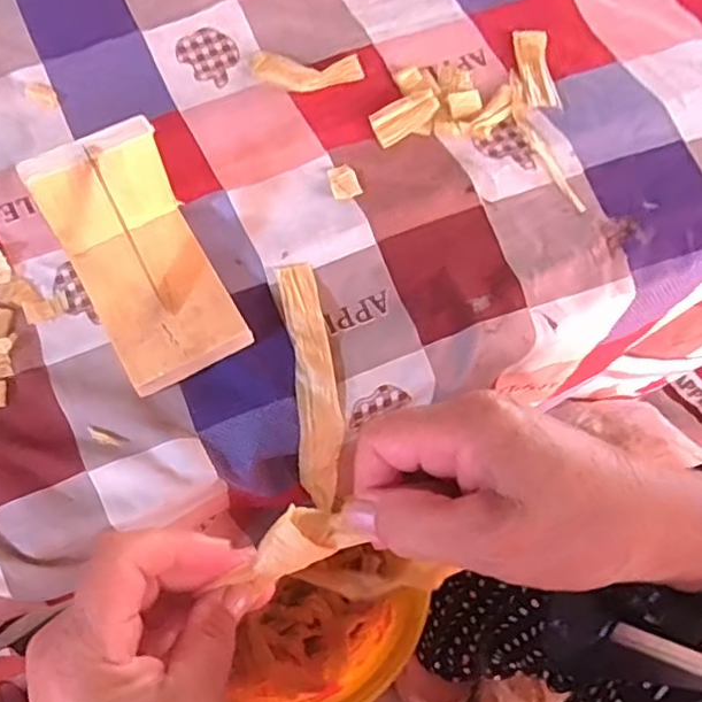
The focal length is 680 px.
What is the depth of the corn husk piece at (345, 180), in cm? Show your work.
Edge pixels: (337, 166), (350, 200)
True size ≈ 2.4 cm
Apparent size = √((350 - 337)² + (200 - 166)²) = 36 px
Depth = focal length · true size / apparent size = 680 · 2.4 / 36 = 45.3 cm
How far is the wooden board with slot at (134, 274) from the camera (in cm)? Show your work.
Edge pixels: (79, 139), (197, 373)
True size ≈ 15.3 cm
Apparent size = √((197 - 79)² + (373 - 139)²) = 262 px
Depth = focal length · true size / apparent size = 680 · 15.3 / 262 = 39.7 cm
